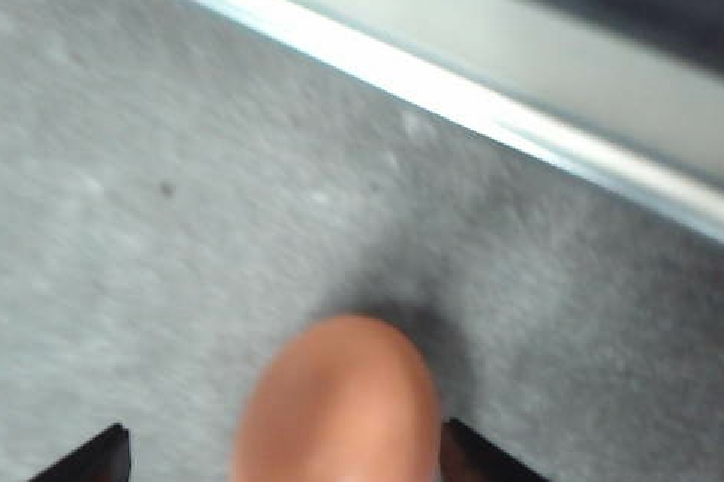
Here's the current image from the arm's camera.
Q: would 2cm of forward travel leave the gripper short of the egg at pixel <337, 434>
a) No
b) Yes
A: a
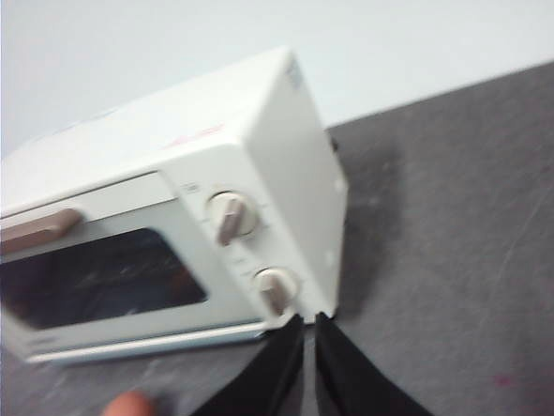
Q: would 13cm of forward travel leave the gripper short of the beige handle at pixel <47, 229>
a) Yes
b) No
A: a
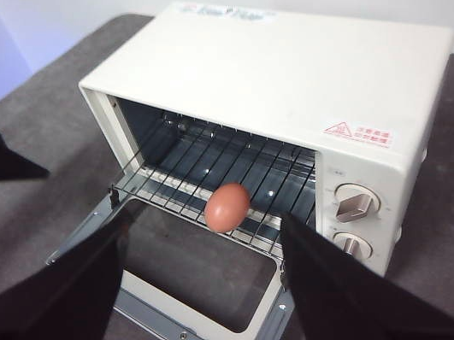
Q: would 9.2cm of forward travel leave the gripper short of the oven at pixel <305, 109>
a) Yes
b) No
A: a
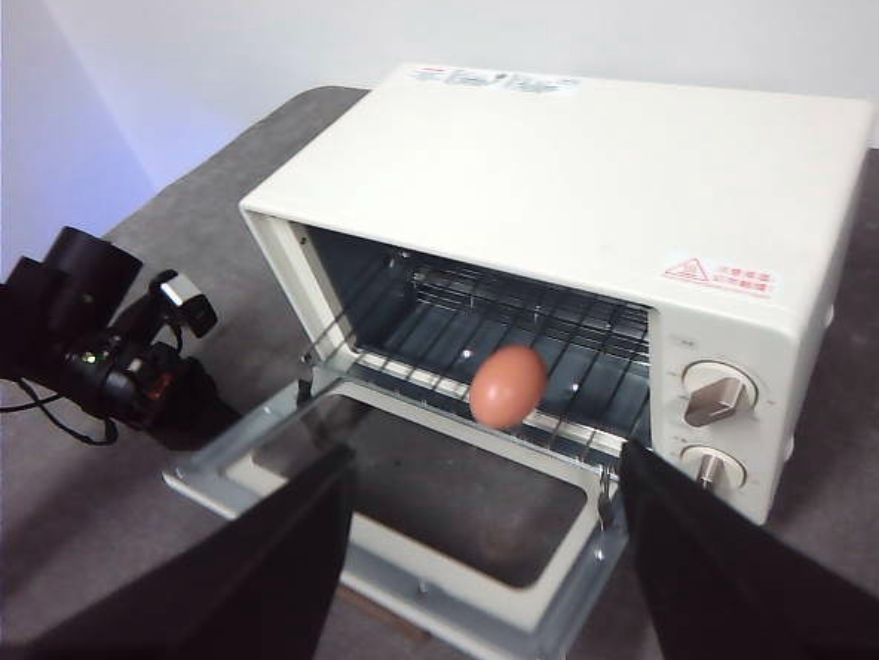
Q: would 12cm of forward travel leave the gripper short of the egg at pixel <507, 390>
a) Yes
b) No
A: a
